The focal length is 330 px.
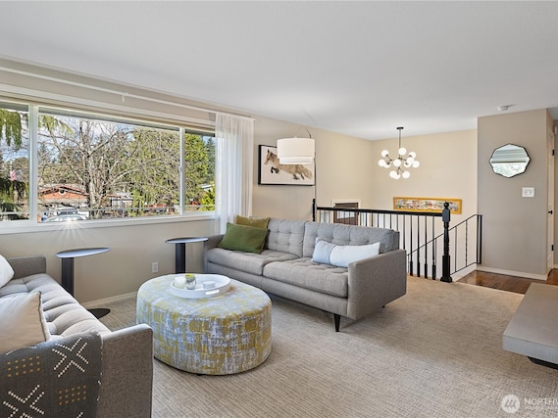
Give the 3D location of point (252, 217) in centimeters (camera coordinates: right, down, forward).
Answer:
(-37, 12, 460)

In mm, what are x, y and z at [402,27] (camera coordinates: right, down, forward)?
(893, -1312, 2364)

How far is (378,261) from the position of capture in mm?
2932

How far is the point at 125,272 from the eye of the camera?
373 centimetres

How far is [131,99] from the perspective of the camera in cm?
374

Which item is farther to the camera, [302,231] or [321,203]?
[321,203]

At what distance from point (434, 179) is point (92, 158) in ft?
20.2

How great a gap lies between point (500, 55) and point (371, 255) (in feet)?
6.80

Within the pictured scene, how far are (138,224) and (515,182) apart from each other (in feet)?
17.3

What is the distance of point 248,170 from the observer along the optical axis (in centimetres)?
484

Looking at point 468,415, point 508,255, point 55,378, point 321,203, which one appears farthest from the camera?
point 321,203

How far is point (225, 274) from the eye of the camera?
3.87 m

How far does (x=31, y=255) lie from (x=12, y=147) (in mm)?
1036

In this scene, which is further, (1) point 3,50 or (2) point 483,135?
(2) point 483,135

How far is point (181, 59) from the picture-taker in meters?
2.94

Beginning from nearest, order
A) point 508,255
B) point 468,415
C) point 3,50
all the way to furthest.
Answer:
point 468,415 < point 3,50 < point 508,255

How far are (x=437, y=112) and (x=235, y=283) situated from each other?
13.3 feet

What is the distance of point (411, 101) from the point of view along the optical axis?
14.1ft

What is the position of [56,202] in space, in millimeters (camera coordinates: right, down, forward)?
(-2292, -71, 3347)

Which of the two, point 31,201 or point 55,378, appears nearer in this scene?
point 55,378

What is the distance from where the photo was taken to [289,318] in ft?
10.3

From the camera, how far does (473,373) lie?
2178 millimetres

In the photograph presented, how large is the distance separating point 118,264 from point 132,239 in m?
0.32
